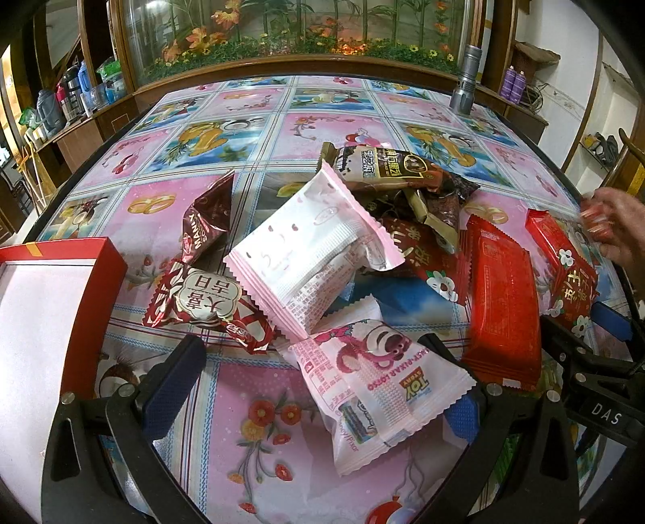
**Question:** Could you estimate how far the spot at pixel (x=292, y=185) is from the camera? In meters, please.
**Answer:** It's roughly 0.183 m from the lens.

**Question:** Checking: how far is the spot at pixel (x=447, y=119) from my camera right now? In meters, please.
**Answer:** 0.311 m.

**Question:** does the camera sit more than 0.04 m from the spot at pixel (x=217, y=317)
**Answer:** Yes

